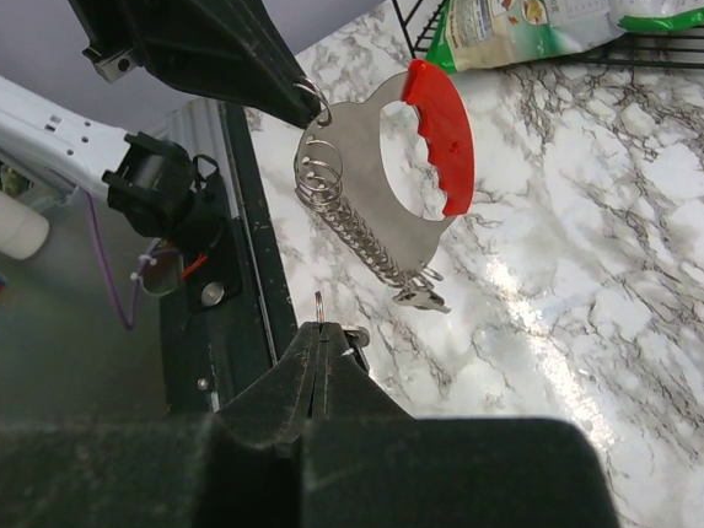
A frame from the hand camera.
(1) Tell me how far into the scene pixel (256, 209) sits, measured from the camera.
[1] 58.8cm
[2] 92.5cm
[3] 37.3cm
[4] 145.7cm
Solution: [1] 58.8cm
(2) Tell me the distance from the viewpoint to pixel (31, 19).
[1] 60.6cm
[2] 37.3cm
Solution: [1] 60.6cm
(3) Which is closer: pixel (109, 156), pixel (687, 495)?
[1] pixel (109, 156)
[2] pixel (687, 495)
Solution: [2] pixel (687, 495)
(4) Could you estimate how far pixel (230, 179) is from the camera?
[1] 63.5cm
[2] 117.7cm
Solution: [1] 63.5cm
